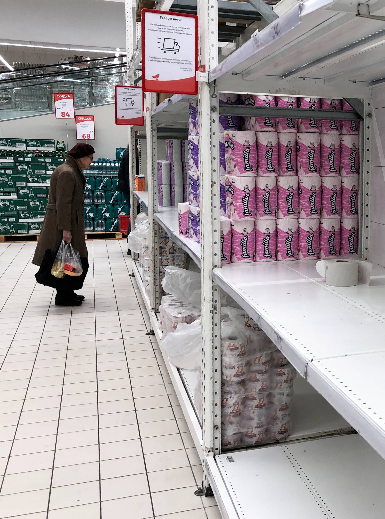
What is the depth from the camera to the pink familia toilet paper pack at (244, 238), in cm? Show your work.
Edges: (242, 219), (243, 262)
True size across the view ≈ 19.5 cm
Size in pixels = √((243 - 242)² + (262 - 219)²) = 43 px
Focal length ≈ 470 px
Distance from the camera = focal length · true size / size in pixels = 470 · 19.5 / 43 = 213.1 cm
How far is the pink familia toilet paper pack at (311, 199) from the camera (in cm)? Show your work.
Edges: (309, 175), (310, 217)
True size across the view ≈ 19.1 cm
Size in pixels = √((310 - 309)² + (217 - 175)²) = 42 px
Distance from the camera = focal length · true size / size in pixels = 470 · 19.1 / 42 = 213.7 cm
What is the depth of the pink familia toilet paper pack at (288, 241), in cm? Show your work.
Edges: (287, 218), (287, 260)
True size across the view ≈ 19.2 cm
Size in pixels = 260 - 218 = 42 px
Distance from the camera = focal length · true size / size in pixels = 470 · 19.2 / 42 = 214.9 cm
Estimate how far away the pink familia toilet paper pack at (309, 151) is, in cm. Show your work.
Edges: (308, 132), (309, 175)
True size across the view ≈ 19.3 cm
Size in pixels = √((309 - 308)² + (175 - 132)²) = 43 px
Distance from the camera = focal length · true size / size in pixels = 470 · 19.3 / 43 = 211.0 cm
